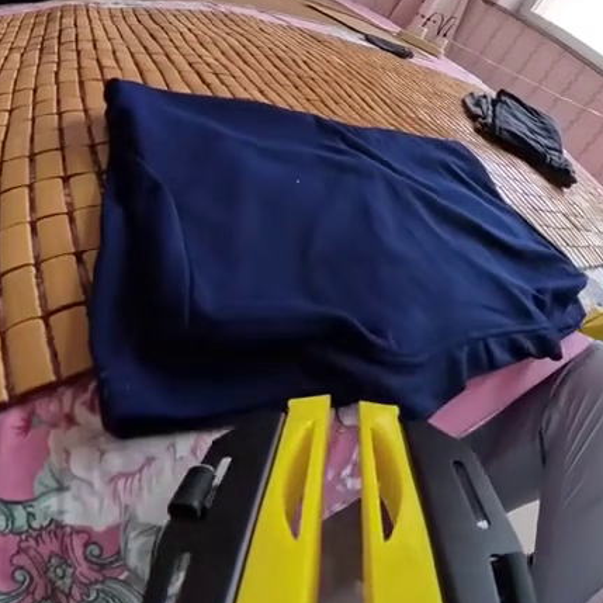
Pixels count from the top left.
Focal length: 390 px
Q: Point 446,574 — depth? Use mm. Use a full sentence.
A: The camera sees point 446,574 at a depth of 58 millimetres.
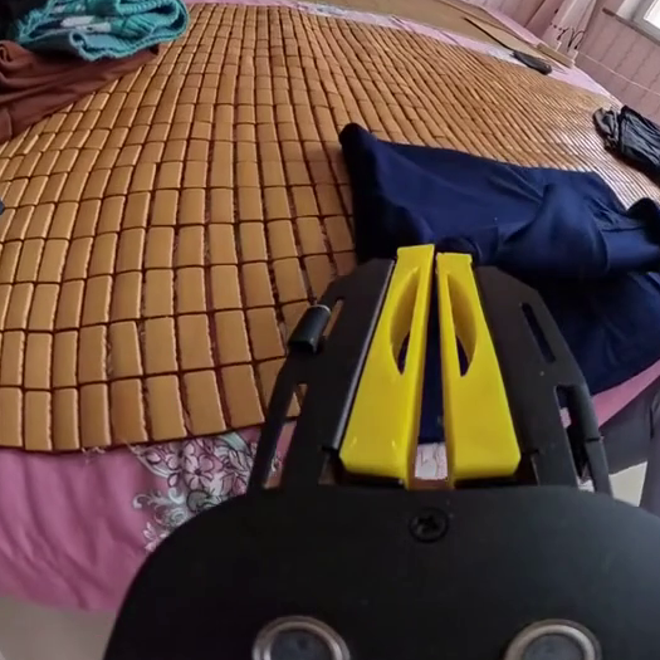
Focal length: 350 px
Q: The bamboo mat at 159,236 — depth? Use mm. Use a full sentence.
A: The camera sees the bamboo mat at 159,236 at a depth of 317 millimetres.
